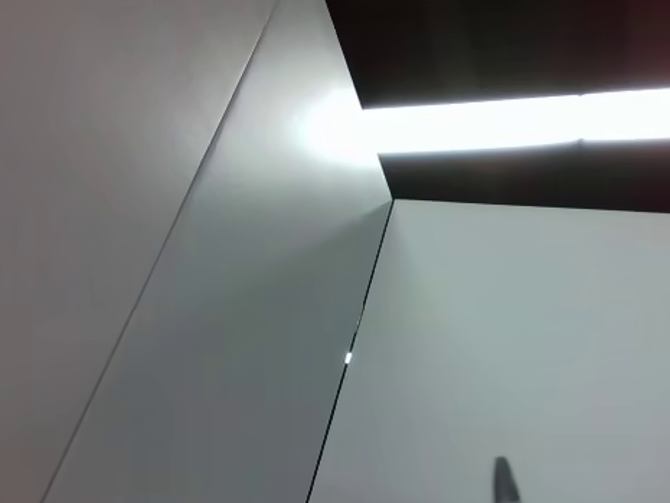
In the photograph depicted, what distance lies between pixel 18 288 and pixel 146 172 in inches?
6.31

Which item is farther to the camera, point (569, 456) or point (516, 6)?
point (516, 6)

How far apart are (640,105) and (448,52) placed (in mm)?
905

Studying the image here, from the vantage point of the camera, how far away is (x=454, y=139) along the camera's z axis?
346.1cm

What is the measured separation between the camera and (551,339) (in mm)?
1044

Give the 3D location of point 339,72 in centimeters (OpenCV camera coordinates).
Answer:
(0.5, -21.0, 104.3)

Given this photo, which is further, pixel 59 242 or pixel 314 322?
pixel 314 322

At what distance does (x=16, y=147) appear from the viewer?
1.833ft

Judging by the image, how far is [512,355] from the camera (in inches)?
41.11

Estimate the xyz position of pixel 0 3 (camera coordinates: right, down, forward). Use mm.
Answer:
(-202, -149, 545)

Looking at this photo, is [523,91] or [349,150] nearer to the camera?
[349,150]

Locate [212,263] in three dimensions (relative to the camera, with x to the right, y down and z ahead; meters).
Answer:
(-0.109, 0.010, 0.782)

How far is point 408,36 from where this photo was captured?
11.843 ft

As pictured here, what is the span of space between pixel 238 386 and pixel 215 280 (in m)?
0.114

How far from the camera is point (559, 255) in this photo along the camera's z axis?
44.02 inches

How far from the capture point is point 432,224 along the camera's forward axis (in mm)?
1205

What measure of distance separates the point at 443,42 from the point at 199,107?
2952 millimetres

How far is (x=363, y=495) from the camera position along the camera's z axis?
3.206 feet

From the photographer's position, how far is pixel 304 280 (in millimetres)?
967

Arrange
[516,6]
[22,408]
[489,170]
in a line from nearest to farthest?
[22,408]
[516,6]
[489,170]

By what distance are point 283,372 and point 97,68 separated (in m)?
0.404

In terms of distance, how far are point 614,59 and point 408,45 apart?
817 millimetres

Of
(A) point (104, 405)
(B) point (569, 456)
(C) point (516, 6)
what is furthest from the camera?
(C) point (516, 6)
